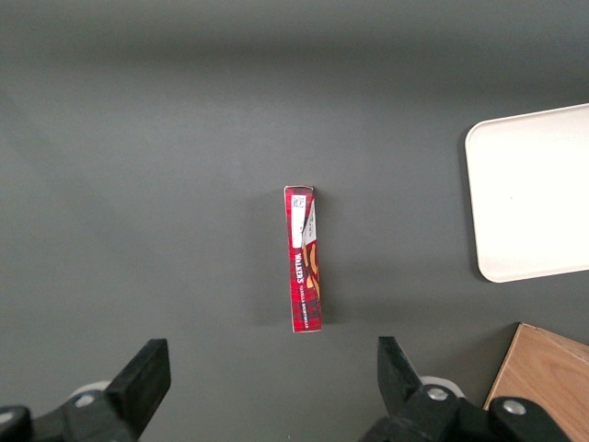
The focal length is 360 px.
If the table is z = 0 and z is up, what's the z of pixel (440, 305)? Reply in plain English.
It's 0mm up.
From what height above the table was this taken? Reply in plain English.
It's 601mm up.
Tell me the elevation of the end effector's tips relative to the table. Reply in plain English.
I'd estimate 445mm.
